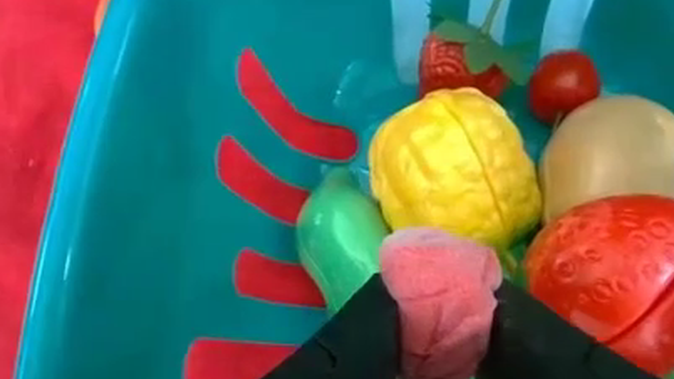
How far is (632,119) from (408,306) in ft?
0.349

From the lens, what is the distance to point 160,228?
0.118m

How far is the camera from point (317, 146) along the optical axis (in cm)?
19.1

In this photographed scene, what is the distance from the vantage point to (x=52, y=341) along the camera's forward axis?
0.297 ft

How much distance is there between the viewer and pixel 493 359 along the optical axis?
8.1 centimetres

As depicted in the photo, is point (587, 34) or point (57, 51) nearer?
point (587, 34)

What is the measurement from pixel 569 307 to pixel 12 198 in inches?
7.66

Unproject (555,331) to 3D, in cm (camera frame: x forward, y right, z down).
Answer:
(7.4, 3.1, 2.0)

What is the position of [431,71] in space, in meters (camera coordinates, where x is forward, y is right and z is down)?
(0.178, 0.031, -0.039)

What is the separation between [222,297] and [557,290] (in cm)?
8.3

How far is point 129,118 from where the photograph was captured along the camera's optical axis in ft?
0.354

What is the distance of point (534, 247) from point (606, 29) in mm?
92

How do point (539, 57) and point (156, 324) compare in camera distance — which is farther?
point (539, 57)

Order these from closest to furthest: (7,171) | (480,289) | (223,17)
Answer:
(480,289) → (223,17) → (7,171)

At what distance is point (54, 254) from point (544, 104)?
0.152 metres

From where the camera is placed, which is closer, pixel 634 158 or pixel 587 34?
pixel 634 158

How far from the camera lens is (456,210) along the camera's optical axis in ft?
0.468

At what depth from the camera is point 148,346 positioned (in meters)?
0.113

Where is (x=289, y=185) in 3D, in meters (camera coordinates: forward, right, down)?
(0.179, -0.015, -0.001)

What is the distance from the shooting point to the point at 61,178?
0.097 m

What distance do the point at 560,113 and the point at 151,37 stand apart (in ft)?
0.434

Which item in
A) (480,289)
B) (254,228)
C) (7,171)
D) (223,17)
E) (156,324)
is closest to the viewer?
(480,289)

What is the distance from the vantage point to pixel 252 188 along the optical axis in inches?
6.23
